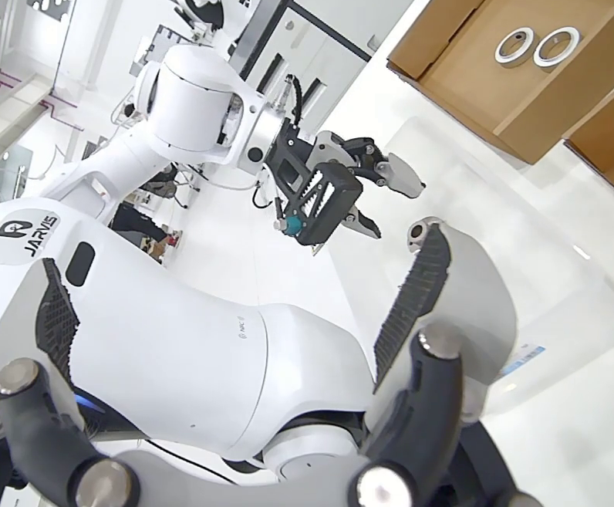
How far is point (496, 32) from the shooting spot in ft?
1.760

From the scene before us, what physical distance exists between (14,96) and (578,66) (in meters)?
7.382

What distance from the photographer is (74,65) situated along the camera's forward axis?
18.532ft

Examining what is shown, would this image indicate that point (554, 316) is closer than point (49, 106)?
Yes

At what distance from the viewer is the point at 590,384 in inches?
12.62

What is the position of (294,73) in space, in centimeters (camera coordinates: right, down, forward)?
(-4.6, -49.8, 101.2)

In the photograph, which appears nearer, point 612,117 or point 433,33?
point 612,117

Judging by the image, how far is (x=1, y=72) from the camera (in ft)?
17.583

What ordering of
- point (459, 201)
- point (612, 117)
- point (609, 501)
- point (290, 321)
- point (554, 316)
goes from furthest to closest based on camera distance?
point (290, 321), point (459, 201), point (554, 316), point (612, 117), point (609, 501)

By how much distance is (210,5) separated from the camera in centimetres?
190.1

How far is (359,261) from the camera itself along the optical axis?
60.6 centimetres

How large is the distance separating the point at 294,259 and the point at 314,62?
123.2 cm

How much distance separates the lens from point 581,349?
0.333m

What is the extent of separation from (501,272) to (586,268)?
0.076 meters

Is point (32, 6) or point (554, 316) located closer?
point (554, 316)

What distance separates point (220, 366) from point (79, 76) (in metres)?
7.309

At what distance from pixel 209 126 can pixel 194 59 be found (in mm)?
61

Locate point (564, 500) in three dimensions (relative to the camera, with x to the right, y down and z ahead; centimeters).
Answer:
(19.6, 18.9, 30.4)

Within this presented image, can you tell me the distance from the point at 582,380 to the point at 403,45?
51.8 centimetres

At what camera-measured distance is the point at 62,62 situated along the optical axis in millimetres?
5586

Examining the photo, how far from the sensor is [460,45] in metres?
0.591

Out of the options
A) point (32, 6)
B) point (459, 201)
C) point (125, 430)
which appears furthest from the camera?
point (32, 6)

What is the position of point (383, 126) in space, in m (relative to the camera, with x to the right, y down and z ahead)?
(0.129, -0.227, 0.683)
